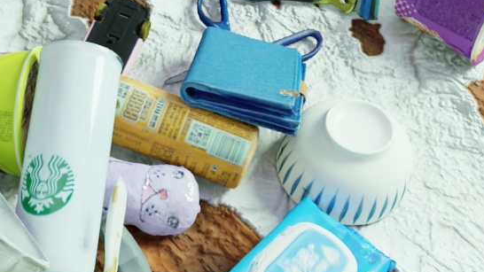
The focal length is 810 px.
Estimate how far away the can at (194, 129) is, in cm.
69.6
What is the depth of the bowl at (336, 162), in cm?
69.9
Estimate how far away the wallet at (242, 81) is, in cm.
71.8
